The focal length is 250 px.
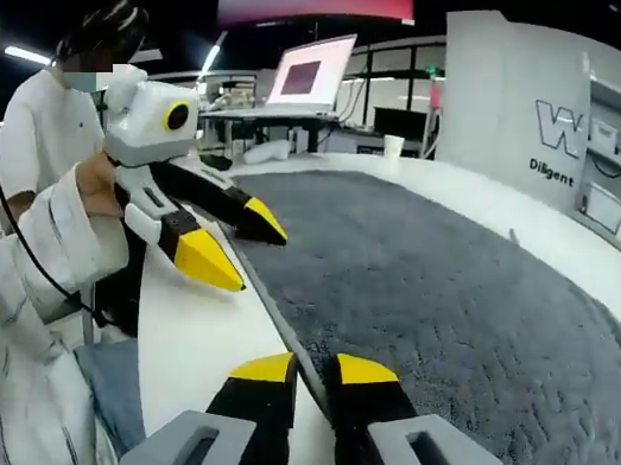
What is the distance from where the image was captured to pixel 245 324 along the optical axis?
142 millimetres

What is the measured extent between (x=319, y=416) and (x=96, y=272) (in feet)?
0.810

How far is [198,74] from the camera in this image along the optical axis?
4.795 m

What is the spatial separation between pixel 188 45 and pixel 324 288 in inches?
229.49

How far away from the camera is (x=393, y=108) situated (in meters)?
3.373

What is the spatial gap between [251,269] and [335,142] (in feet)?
8.198

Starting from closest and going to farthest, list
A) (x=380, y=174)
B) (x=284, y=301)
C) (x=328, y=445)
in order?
(x=328, y=445) → (x=284, y=301) → (x=380, y=174)

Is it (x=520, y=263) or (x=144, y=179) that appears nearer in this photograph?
(x=144, y=179)

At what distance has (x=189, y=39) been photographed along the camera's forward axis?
136.27 inches

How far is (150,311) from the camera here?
0.140 m

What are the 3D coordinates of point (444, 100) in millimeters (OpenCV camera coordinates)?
(1535, -1522, 2290)

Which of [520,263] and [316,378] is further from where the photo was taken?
[520,263]

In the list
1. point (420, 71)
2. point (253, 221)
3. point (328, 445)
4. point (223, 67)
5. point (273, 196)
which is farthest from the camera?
point (223, 67)

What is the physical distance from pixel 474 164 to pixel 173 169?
290.0cm

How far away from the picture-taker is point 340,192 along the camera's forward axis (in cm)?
39.1

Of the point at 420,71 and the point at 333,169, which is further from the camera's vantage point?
the point at 420,71

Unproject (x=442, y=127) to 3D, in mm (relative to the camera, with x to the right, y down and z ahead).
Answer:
(1514, -1215, 2426)

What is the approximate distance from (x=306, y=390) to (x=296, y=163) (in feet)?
1.812

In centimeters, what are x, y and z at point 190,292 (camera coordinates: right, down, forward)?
(-8.7, 4.3, 16.4)

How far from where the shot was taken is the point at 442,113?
232.4 cm

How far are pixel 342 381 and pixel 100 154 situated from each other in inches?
9.59

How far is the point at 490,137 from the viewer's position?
201.9 centimetres

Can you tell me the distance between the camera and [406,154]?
8.700 feet
